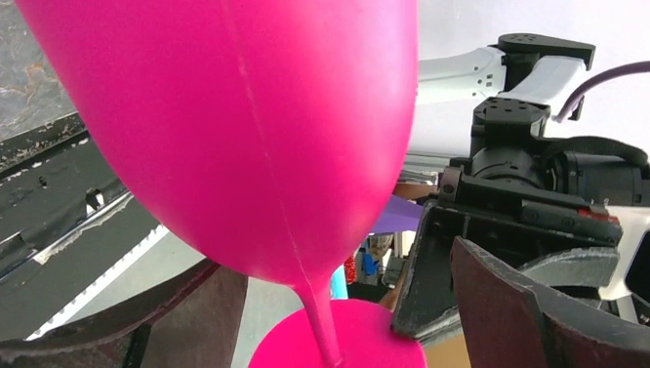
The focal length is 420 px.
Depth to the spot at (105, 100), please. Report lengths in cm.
7.6 centimeters

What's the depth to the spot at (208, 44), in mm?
65 millimeters

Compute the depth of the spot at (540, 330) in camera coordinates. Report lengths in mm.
75 millimeters

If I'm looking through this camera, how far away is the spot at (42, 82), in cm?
32.5 centimeters

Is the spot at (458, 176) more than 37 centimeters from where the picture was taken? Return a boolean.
False

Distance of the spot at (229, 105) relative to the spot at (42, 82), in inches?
12.7 inches

